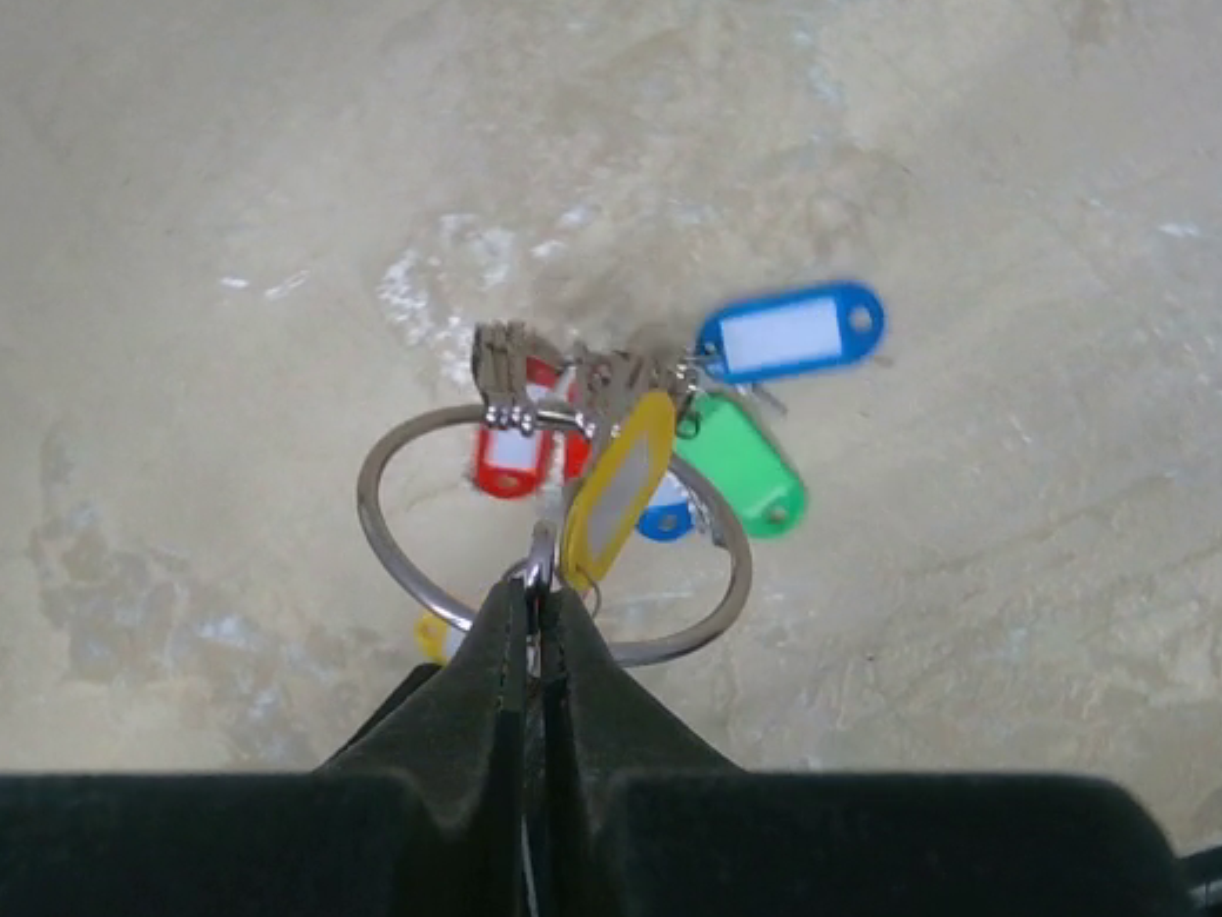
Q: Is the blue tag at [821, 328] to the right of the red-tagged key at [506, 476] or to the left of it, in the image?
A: Right
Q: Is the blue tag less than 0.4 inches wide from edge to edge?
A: Nope
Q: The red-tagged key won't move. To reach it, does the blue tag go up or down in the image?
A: Down
